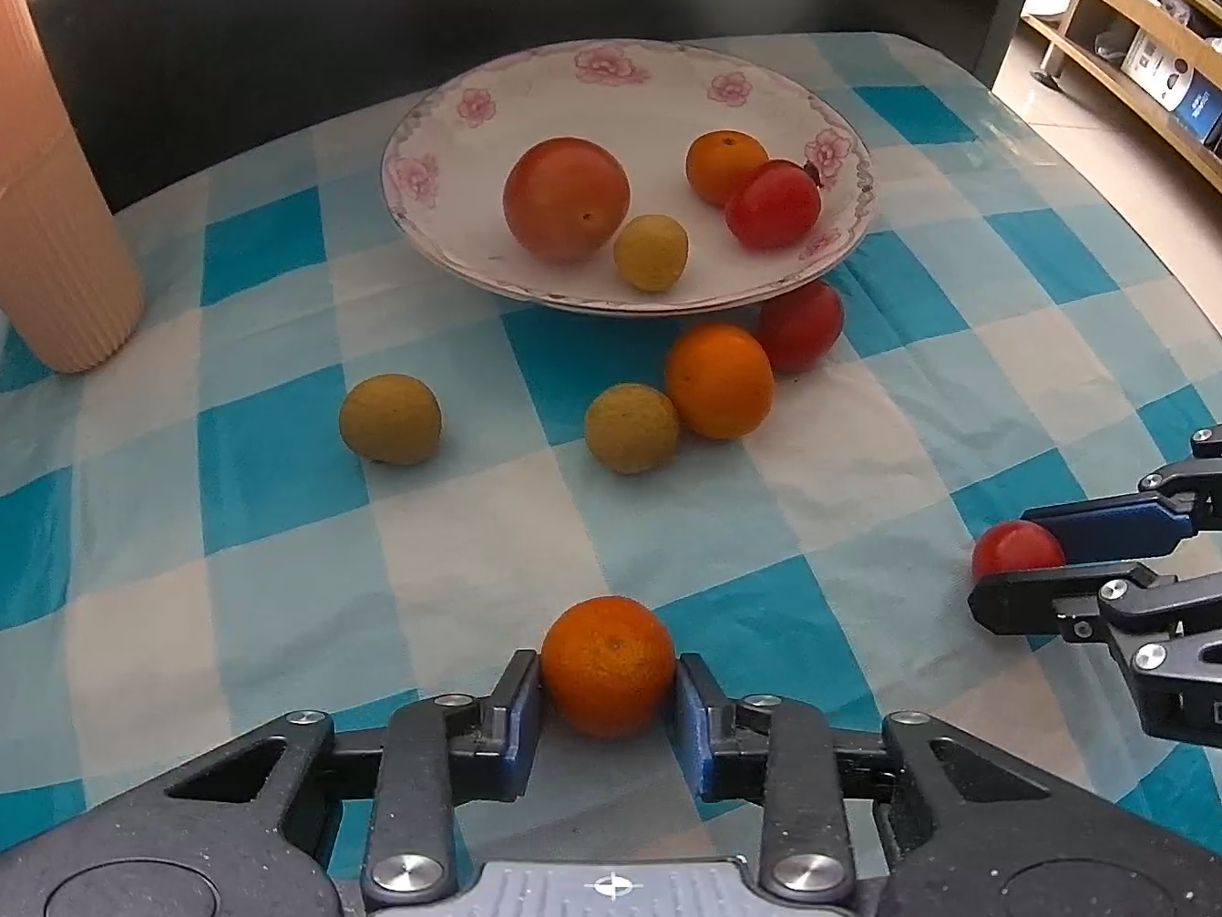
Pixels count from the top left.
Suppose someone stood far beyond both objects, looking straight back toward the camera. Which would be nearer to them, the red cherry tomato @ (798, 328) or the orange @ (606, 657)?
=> the red cherry tomato
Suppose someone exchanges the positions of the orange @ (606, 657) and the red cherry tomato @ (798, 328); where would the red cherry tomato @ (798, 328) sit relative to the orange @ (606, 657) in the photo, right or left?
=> left
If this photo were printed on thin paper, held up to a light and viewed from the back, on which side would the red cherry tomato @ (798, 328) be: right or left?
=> left
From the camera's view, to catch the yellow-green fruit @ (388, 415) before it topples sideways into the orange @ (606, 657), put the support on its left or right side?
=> right
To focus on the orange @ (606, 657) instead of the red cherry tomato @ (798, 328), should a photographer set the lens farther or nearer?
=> nearer
